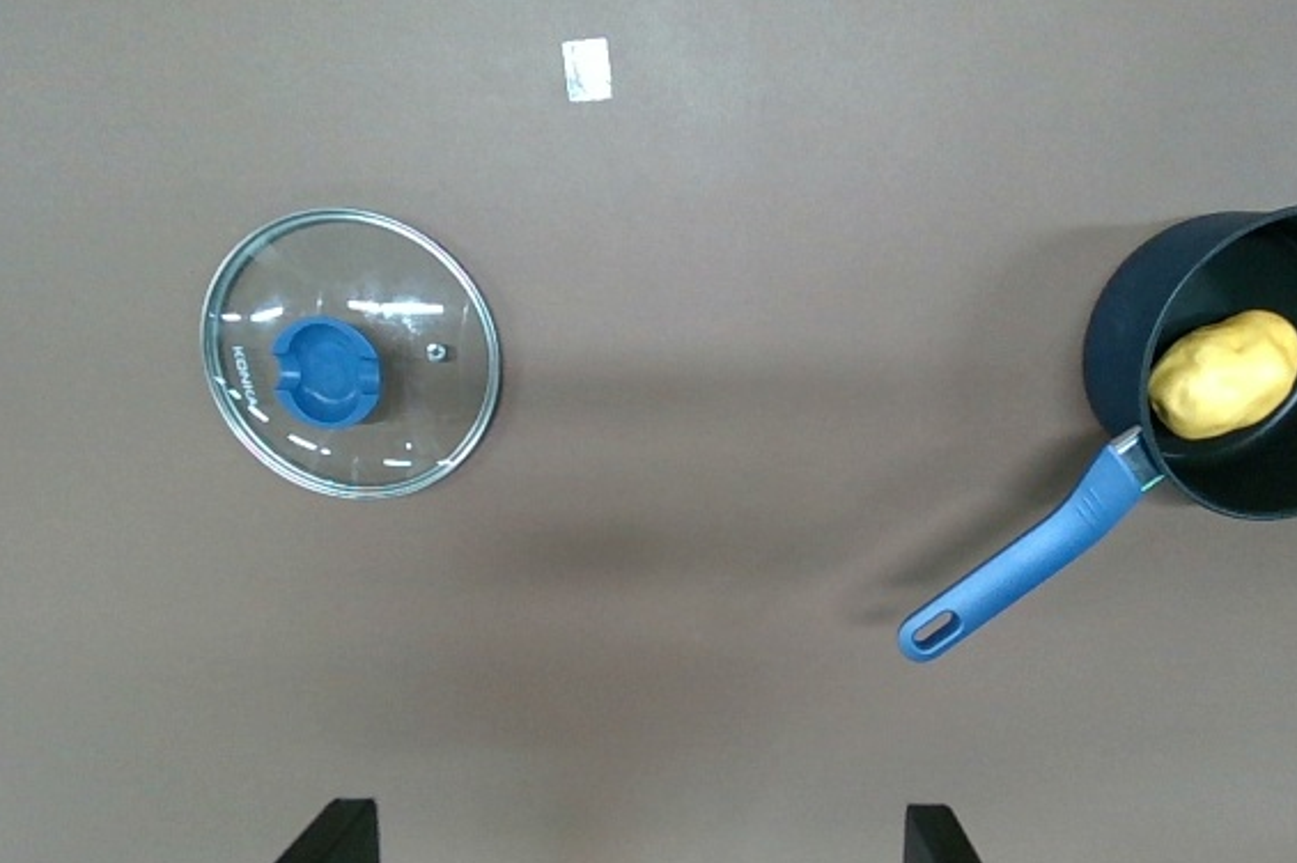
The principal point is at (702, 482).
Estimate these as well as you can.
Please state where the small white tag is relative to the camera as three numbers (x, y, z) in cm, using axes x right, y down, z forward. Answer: -6.2, -22.4, 48.3
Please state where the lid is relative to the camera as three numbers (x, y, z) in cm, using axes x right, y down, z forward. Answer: -16.3, -3.8, 53.3
